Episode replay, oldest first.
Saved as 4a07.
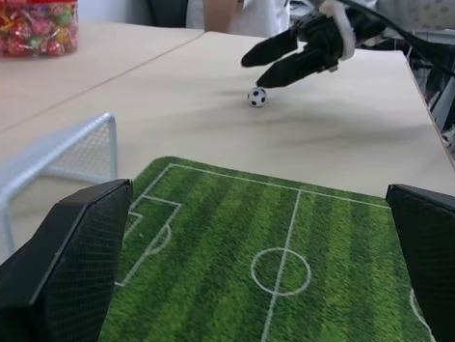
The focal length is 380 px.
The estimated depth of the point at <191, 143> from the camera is thirty-four centimetres.
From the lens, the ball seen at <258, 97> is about forty-two centimetres away.
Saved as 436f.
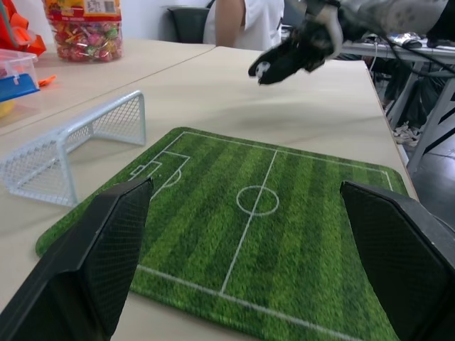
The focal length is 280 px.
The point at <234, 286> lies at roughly fifteen centimetres from the camera.
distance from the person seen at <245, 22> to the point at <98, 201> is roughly one hundred eighteen centimetres
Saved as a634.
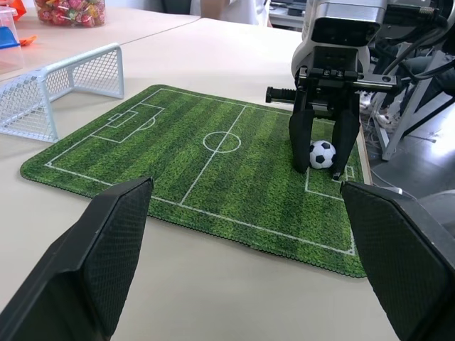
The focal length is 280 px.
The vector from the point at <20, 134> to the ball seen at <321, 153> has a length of twenty-four centimetres.
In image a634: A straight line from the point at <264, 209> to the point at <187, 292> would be seven centimetres long.
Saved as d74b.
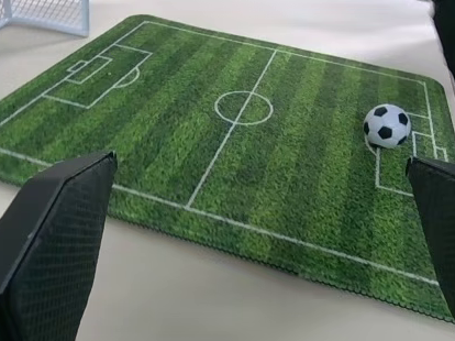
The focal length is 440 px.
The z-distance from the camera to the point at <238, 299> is fifteen centimetres.
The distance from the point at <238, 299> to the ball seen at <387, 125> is twelve centimetres.
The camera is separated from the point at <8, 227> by seven centimetres.
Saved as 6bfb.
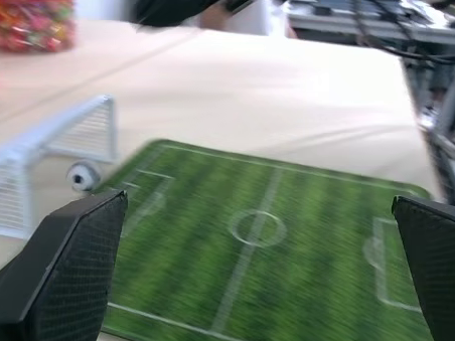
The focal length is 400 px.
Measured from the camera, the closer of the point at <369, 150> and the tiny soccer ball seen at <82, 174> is the tiny soccer ball seen at <82, 174>.
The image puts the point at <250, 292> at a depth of twenty centimetres.
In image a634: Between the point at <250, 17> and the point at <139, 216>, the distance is one hundred twenty-seven centimetres.
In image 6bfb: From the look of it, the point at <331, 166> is thirty-three centimetres from the camera.
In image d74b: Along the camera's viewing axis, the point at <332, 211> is eighteen centimetres out.
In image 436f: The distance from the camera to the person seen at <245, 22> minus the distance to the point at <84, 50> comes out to fifty-three centimetres.
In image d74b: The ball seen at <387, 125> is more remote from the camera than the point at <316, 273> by six centimetres.
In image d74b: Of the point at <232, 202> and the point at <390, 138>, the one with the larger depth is the point at <390, 138>.
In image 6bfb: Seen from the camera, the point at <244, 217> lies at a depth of twenty-six centimetres.
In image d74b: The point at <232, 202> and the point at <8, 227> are twelve centimetres apart.
